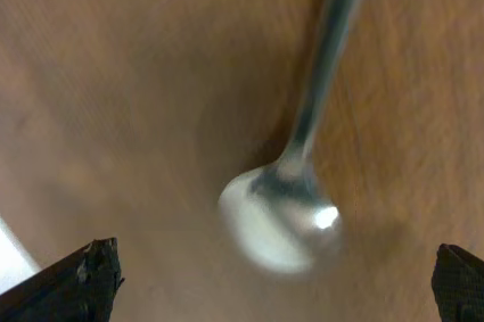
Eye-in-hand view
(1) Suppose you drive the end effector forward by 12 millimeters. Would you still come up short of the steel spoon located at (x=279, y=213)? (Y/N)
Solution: Y.
